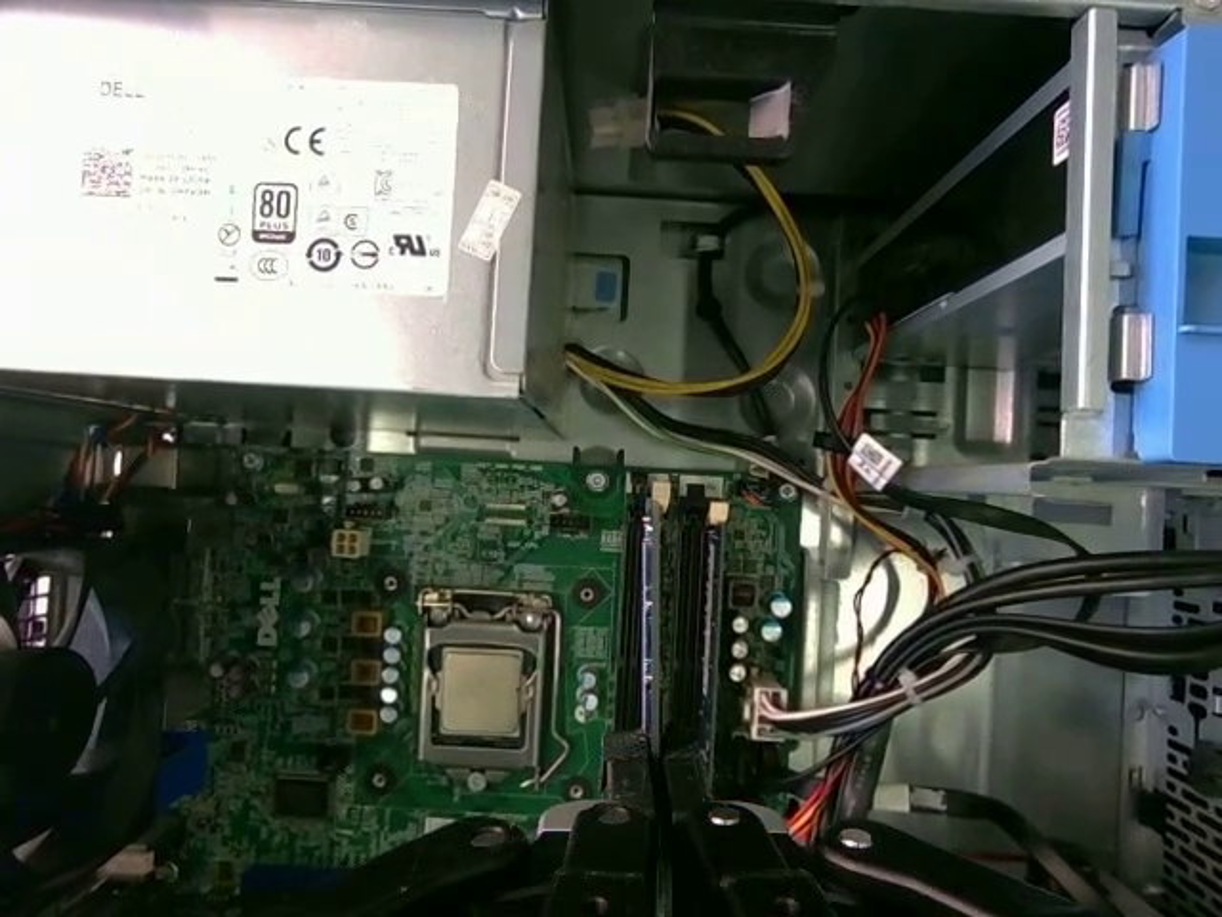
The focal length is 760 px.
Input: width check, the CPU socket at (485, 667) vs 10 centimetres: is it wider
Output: no
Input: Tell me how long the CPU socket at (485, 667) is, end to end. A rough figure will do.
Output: 7 centimetres
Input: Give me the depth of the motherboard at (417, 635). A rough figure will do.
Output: 29 centimetres
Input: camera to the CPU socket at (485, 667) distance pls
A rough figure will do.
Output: 28 centimetres
